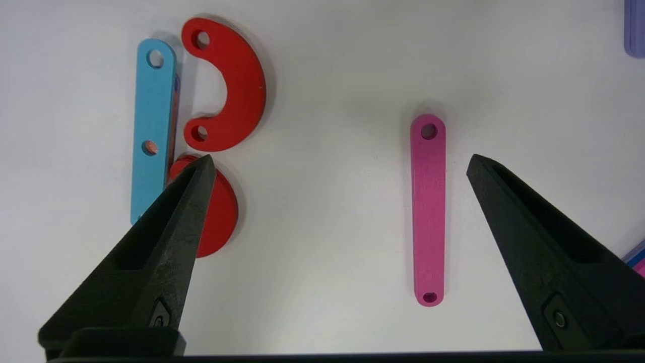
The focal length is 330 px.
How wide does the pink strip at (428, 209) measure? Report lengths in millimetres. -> 20 millimetres.
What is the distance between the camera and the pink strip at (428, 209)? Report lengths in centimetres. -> 19.2 centimetres.
